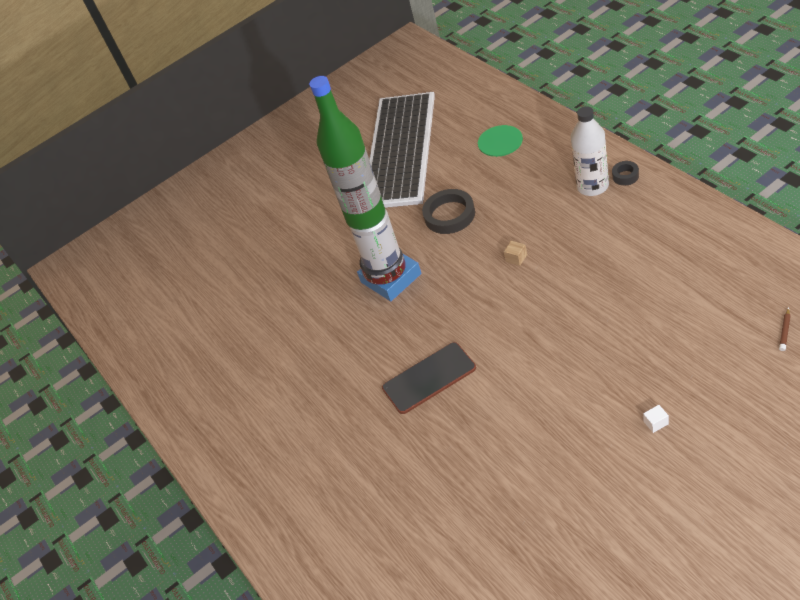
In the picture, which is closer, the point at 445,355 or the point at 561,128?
the point at 445,355

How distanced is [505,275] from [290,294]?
1.414 ft

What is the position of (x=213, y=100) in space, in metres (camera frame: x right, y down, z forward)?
(-0.431, -0.461, 2.212)

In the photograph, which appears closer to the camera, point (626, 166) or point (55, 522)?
point (626, 166)

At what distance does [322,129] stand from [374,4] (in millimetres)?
889

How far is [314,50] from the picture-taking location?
2.310 metres

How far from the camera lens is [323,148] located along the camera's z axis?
5.232 ft

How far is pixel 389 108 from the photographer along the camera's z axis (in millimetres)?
2203

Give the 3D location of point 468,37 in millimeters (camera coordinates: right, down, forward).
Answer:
(268, -1026, 3745)

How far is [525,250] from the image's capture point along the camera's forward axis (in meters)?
1.825

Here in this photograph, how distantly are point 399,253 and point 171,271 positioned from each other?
0.535m

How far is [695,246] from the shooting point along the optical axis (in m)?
1.760

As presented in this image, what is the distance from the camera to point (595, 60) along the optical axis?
3476 millimetres

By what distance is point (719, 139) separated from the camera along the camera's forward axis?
10.088ft

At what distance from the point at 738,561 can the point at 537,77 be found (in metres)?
2.427

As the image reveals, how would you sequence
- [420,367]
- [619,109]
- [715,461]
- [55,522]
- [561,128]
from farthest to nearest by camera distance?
[619,109] > [55,522] > [561,128] > [420,367] > [715,461]

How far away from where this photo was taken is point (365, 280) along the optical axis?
73.33 inches
